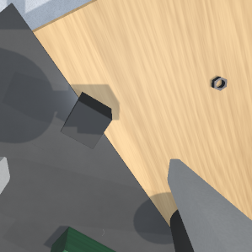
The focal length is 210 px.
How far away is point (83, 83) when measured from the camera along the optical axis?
0.563 ft

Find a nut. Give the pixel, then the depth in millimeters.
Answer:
(222, 85), 181 millimeters

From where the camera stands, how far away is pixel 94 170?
201 millimetres

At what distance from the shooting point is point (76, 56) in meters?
0.163

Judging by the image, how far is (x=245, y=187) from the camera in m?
0.225

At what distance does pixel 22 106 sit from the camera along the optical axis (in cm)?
17.1

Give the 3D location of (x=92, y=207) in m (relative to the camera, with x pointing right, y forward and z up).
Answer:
(-0.037, 0.217, -0.085)

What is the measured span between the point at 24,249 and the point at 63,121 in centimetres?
17.1

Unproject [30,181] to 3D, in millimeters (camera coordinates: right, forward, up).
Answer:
(-95, 199, -55)

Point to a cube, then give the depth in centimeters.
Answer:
[87,121], 15.2 centimeters

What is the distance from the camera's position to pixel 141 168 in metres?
0.207

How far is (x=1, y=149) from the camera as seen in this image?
0.604 ft

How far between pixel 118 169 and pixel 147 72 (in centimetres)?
9.2

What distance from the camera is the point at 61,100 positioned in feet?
0.567

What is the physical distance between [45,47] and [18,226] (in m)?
0.190
